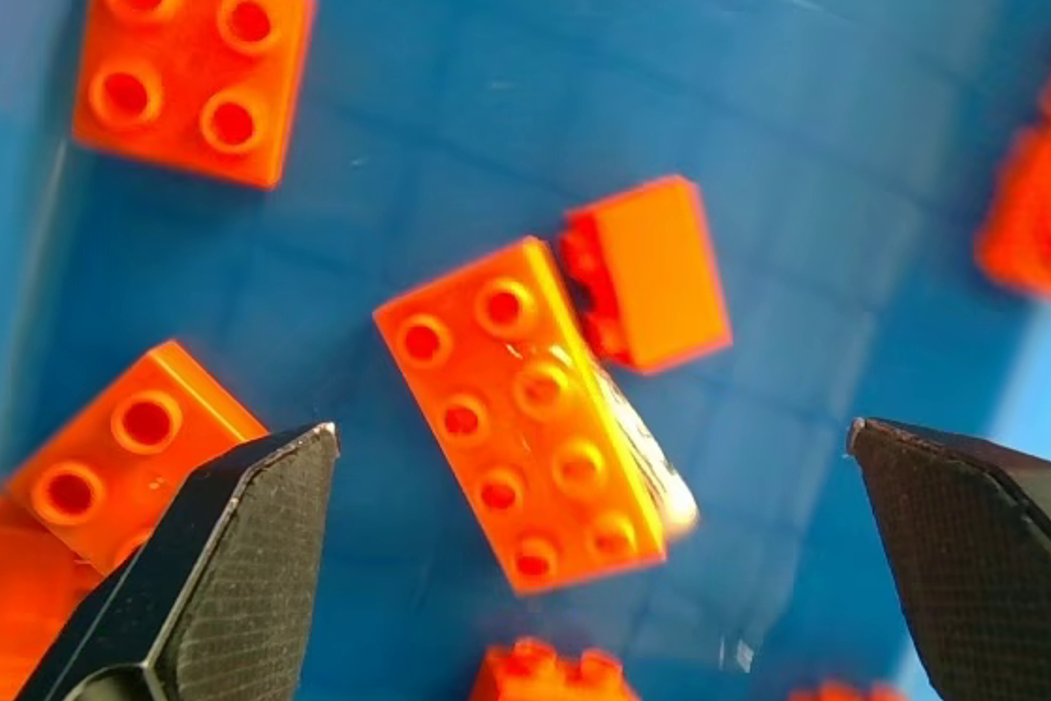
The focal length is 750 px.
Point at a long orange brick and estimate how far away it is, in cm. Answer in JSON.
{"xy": [525, 412], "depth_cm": 12.7}
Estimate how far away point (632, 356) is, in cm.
13.6
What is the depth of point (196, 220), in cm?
12.2
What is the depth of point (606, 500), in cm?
13.3
